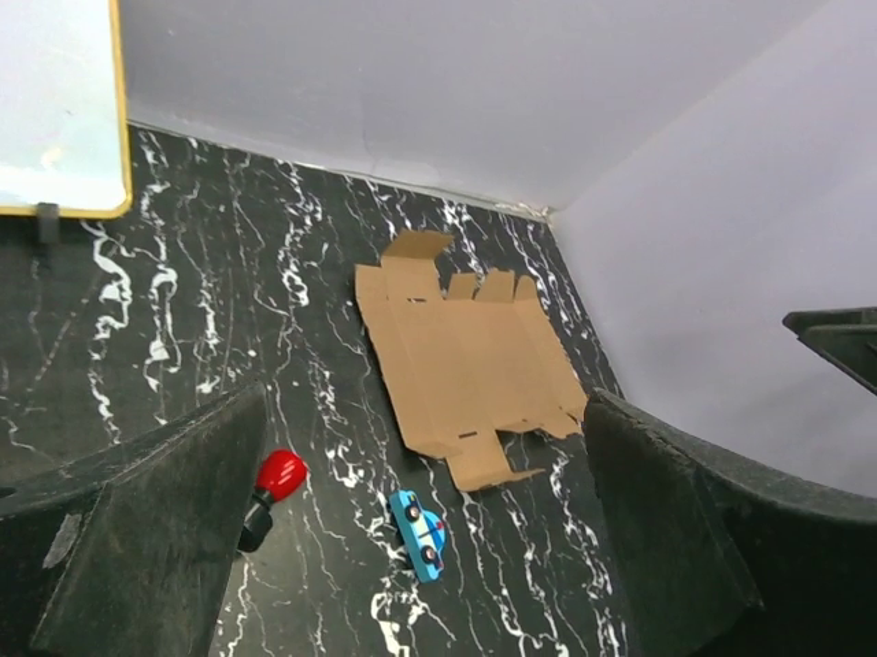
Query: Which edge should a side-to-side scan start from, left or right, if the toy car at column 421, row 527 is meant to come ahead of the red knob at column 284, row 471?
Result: right
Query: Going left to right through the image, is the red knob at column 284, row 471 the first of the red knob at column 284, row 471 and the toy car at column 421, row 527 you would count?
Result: yes
